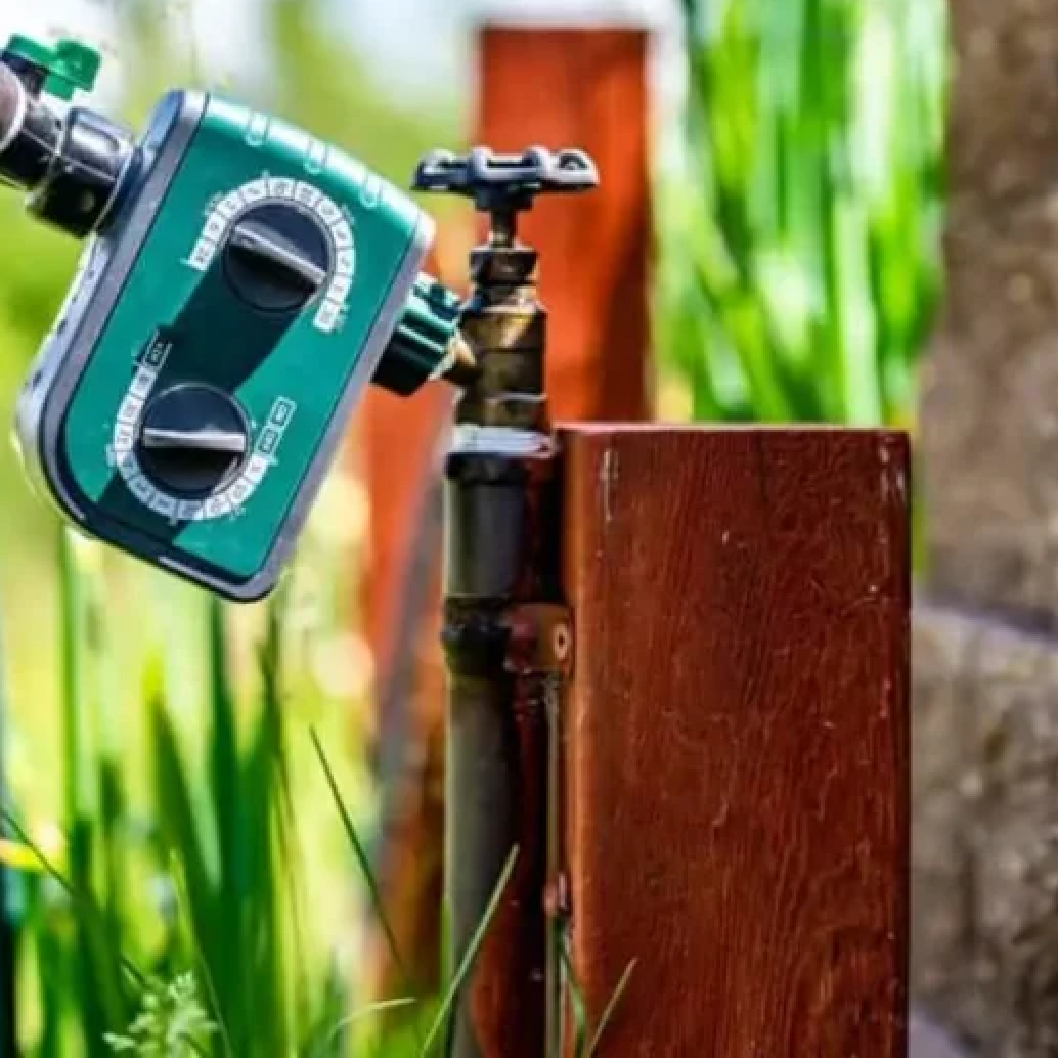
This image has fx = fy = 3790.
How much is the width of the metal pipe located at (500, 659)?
3.2 cm

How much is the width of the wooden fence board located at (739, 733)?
9.1 cm

